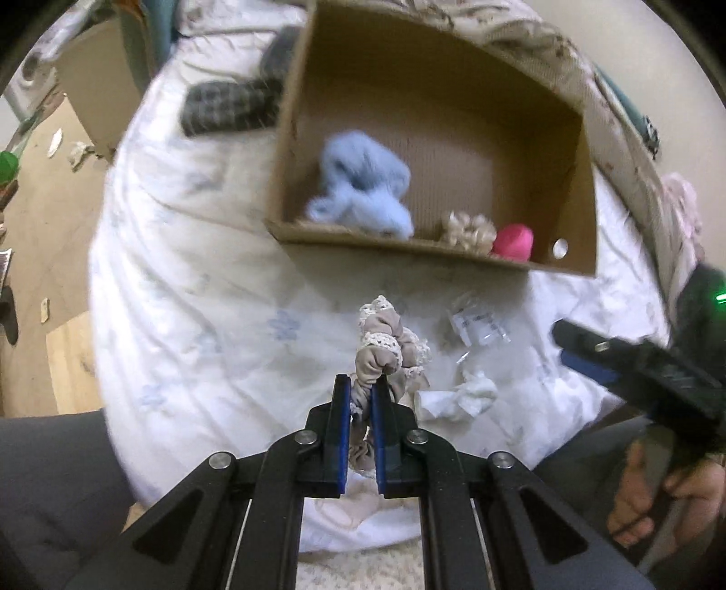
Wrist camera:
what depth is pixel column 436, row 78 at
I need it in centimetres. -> Approximately 19.3 centimetres.
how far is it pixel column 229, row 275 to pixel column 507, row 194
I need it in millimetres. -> Approximately 293 millimetres.
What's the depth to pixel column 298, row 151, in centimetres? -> Approximately 21.2 centimetres.
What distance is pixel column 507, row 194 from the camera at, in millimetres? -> Approximately 266 millimetres.
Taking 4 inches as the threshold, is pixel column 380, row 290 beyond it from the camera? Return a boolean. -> True
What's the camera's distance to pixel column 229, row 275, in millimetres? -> Approximately 195 millimetres.
